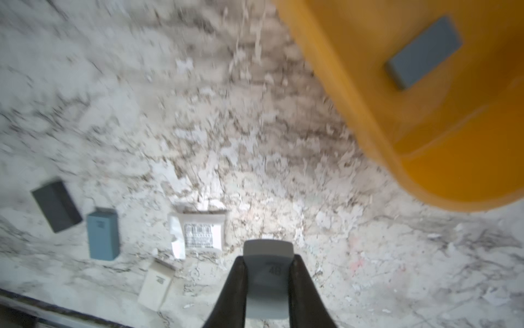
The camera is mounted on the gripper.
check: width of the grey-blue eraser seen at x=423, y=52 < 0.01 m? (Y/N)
N
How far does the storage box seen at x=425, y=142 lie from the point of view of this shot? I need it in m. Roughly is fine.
0.15 m
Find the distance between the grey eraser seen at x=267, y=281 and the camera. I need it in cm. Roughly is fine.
9 cm
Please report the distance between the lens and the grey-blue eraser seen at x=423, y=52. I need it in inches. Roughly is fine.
5 in
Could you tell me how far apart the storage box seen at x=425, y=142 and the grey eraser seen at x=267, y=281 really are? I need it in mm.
162 mm
